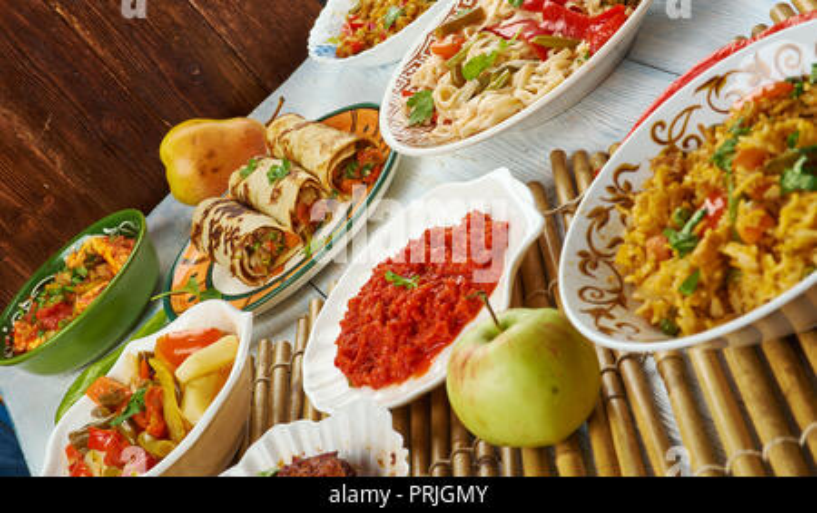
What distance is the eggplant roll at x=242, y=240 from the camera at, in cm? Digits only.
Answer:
80.6
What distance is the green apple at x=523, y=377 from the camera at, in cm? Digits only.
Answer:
50.6
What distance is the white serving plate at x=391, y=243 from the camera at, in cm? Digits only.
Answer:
70.2
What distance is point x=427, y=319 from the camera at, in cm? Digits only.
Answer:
60.6
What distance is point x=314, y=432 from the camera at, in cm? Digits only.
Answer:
56.6
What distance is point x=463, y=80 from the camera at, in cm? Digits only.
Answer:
74.1
